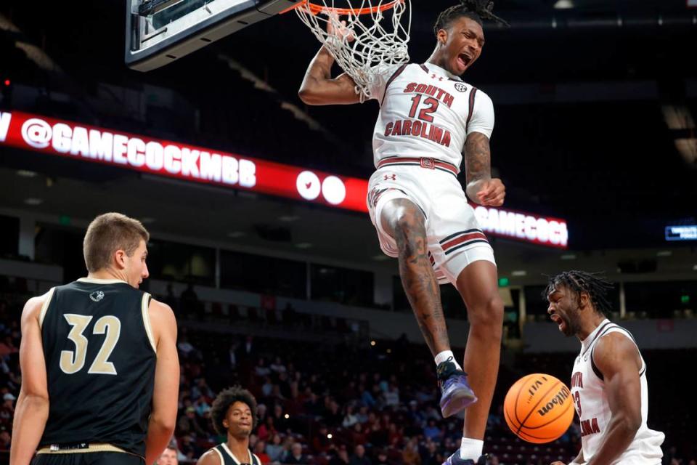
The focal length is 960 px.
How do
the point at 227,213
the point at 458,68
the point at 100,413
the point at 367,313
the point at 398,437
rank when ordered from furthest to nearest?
the point at 367,313
the point at 227,213
the point at 398,437
the point at 458,68
the point at 100,413

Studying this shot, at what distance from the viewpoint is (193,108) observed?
24.2 m

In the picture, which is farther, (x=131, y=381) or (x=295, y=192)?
(x=295, y=192)

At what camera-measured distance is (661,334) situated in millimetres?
29703

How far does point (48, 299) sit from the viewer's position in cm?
359

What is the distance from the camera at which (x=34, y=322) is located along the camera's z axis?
355 centimetres

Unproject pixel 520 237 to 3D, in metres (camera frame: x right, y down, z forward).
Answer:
(4.15, 0.13, 23.11)

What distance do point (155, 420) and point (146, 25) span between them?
2848 millimetres

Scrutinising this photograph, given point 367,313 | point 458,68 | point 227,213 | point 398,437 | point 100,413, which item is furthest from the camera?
point 367,313

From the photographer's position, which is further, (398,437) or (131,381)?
(398,437)

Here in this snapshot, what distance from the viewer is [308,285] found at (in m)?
27.1

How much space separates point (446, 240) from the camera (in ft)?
14.8

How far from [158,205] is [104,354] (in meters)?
18.3

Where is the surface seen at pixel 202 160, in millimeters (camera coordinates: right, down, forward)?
(-2867, -1409, 18828)

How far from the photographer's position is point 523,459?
19578 mm

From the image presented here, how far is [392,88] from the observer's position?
192 inches

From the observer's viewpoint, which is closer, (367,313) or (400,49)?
(400,49)

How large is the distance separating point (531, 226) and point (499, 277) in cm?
725

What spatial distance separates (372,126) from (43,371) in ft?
77.4

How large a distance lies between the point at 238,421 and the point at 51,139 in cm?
1106

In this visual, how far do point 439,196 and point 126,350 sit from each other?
5.68 ft

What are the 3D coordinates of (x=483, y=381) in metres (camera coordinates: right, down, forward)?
(0.62, 0.69, 4.42)

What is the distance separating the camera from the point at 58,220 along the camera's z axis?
22.8 metres
